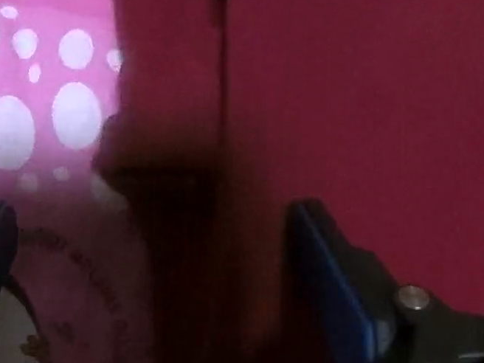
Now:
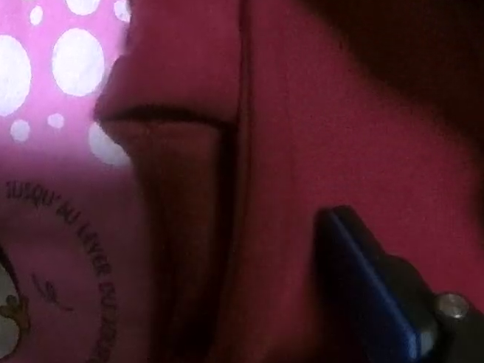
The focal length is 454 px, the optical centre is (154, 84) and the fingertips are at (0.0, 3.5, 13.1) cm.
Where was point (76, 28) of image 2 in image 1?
[72, 82]
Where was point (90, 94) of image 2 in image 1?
[90, 145]
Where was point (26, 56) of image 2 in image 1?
[28, 113]
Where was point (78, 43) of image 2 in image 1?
[75, 96]
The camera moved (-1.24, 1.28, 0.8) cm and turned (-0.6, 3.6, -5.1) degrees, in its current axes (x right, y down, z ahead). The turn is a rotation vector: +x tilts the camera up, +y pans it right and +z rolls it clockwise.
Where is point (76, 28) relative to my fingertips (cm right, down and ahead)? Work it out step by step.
In image 1: (72, 82)
Lens distortion: small
With the camera's turn undone = (72, 82) rotated by (0.6, -3.6, 5.1) degrees = (43, 69)
Disparity in y = 69 - 28 = 41 px
Pixels from centre = 69 - 84 = -15 px
Depth = (focal length × move down - pixels from centre × move ahead) / disparity = (454 × 1.28 - (-15) × 0.8) / 41 = (581.12 - (-12)) / 41 = 593.12 / 41 = 14.5 cm
Right of the camera = (x - centre x) × depth / focal length = (76 - 154) × 14.5 / 454 = -2.5 cm
Down from the camera = (y - centre y) × depth / focal length = (28 - 84) × 14.5 / 454 = -1.8 cm
From the fingertips = (right, down, depth) - fingertips = (-2.5, -1.8, 14.5) - (0.0, 3.5, 13.1) = (-2.5, -5.3, 1.4) cm
Between the fingers? no
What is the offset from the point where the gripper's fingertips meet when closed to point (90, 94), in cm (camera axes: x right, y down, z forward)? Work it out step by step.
In image 1: (90, 145)
Lens distortion: small
With the camera's turn undone = (90, 145) rotated by (0.6, -3.6, 5.1) degrees = (56, 134)
Disparity in y = 134 - 94 = 40 px
Pixels from centre = 134 - 84 = 50 px
Depth = (focal length × move down - pixels from centre × move ahead) / disparity = (454 × 1.28 - 50 × 0.8) / 40 = (581.12 - 40) / 40 = 541.12 / 40 = 13.5 cm
Right of the camera = (x - centre x) × depth / focal length = (90 - 154) × 13.5 / 454 = -1.9 cm
Down from the camera = (y - centre y) × depth / focal length = (94 - 84) × 13.5 / 454 = 0.3 cm
From the fingertips = (right, down, depth) - fingertips = (-1.9, 0.3, 13.5) - (0.0, 3.5, 13.1) = (-1.9, -3.2, 0.4) cm
Between the fingers? no
